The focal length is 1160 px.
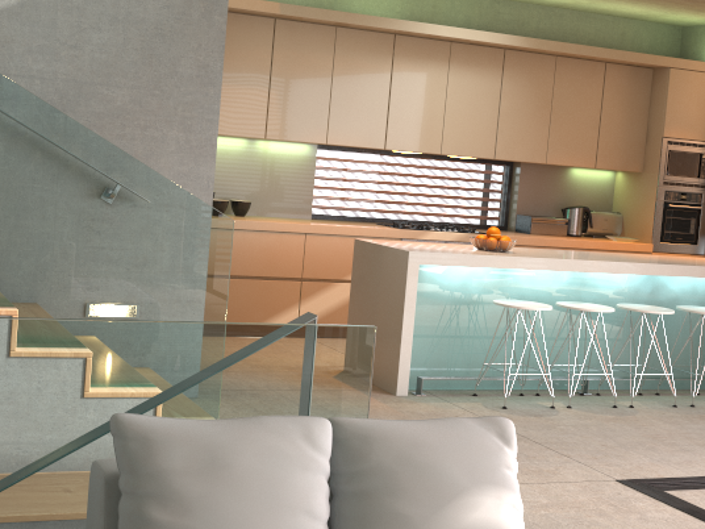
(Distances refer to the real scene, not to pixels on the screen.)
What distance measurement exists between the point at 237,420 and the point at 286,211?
23.8 feet

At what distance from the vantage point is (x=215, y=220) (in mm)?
5214

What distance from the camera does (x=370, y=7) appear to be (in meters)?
9.74

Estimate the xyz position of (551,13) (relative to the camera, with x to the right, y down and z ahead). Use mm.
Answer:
(1799, -2266, 10483)

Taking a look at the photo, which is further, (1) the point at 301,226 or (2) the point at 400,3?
(2) the point at 400,3

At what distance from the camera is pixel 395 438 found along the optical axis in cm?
256

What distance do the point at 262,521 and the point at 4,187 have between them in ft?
9.48

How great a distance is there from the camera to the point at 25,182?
4.84 metres

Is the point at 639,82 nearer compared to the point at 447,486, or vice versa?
the point at 447,486

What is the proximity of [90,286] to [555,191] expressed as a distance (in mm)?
6498

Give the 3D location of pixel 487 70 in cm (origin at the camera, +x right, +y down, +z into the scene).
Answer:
(114, -164, 982)

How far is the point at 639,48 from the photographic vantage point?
35.9 feet

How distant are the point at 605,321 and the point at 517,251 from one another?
2.57ft

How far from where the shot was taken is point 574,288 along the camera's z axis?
25.9 ft

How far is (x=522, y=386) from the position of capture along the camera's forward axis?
760 cm

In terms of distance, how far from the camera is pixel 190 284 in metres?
5.20

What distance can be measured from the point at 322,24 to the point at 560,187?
2921 mm

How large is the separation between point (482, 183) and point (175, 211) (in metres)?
5.80

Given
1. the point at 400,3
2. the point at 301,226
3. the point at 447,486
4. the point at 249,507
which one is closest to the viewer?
the point at 249,507

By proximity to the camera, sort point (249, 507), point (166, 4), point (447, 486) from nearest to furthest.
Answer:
1. point (249, 507)
2. point (447, 486)
3. point (166, 4)

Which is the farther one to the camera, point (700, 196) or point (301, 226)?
point (700, 196)

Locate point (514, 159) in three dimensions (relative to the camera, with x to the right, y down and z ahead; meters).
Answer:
(1.40, -0.90, 10.04)

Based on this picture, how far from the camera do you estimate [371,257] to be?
762 centimetres
